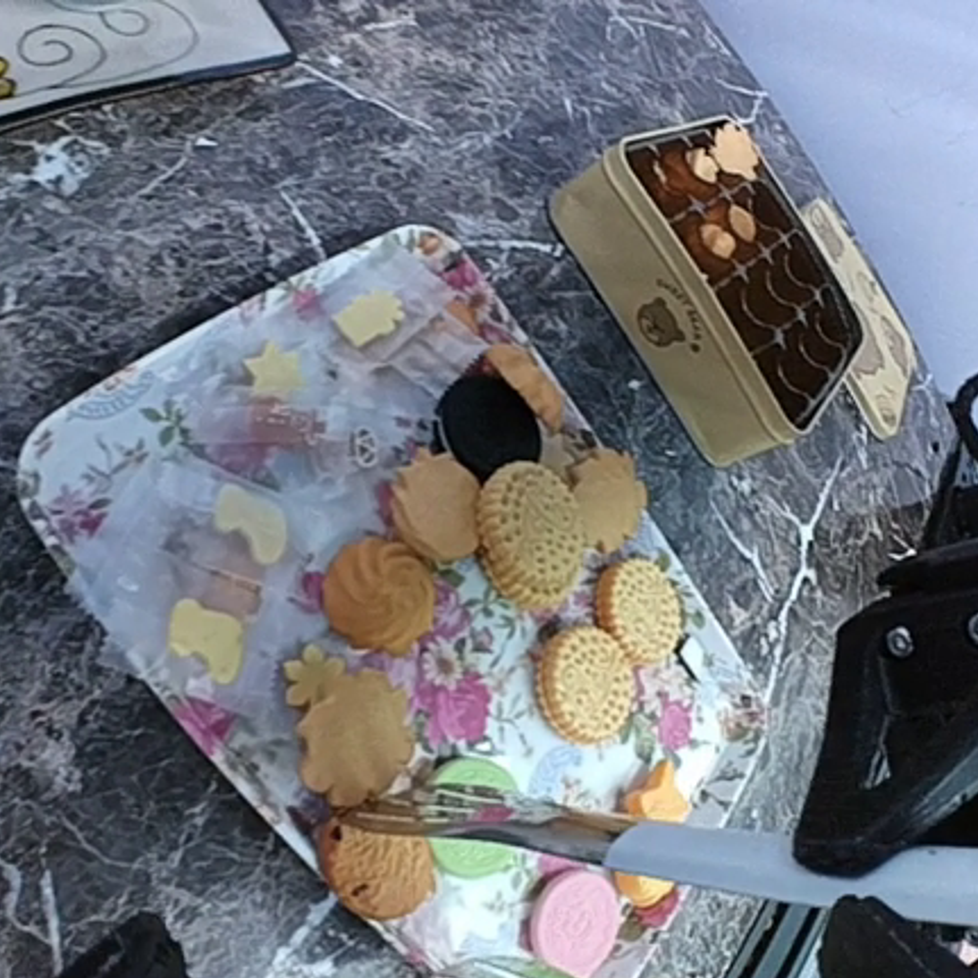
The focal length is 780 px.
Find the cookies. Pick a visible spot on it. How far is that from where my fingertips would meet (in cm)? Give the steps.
Where the fingertips would meet: pixel (510, 960), depth ≈ 9.2 cm
Cookies: pixel (534, 534), depth ≈ 28.7 cm
Ahead = object depth − fingertip depth = 28.7 − 9.2 = 19.5 cm
Right of the fingertips ≈ 1.3 cm
Down from the fingertips ≈ -5.9 cm
Straight-line distance = √(ahead² + right² + down²) = √(19.5² + 1.3² + (-5.9)²) = 20.4 cm
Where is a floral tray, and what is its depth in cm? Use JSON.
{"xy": [128, 454], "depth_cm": 22.3}
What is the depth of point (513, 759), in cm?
28.8
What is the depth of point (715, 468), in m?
0.422
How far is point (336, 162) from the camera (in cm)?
31.3
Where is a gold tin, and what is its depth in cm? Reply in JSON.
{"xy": [636, 282], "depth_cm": 38.0}
